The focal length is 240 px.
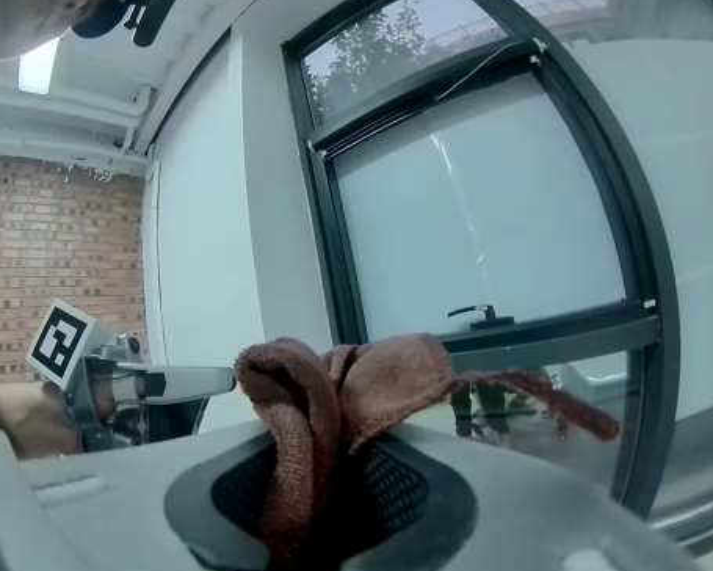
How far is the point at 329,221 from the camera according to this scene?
2.585 ft

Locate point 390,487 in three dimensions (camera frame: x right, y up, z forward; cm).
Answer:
(1.4, -7.1, 6.9)

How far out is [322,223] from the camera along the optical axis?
78.8 cm

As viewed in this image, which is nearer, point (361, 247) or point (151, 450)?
point (151, 450)

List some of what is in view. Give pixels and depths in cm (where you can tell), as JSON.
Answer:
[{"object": "brick wall", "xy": [30, 283]}, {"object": "cloth", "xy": [336, 378]}, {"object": "pane", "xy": [483, 220], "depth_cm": 63.6}]

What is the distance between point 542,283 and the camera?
561 mm

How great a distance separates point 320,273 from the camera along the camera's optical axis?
2.500ft

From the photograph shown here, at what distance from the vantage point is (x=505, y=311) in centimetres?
60.8

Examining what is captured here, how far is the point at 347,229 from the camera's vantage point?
830 mm

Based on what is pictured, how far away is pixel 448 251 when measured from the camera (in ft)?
2.24

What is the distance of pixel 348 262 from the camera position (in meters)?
0.80

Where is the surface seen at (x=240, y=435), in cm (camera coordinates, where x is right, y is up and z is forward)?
(-4.2, -5.6, 7.2)

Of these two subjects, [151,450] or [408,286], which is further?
[408,286]

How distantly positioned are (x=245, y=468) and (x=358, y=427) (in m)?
0.04

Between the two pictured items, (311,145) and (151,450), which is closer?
(151,450)

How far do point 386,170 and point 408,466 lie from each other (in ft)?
2.76

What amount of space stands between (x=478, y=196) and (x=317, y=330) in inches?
24.45

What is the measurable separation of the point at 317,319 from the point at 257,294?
0.696ft
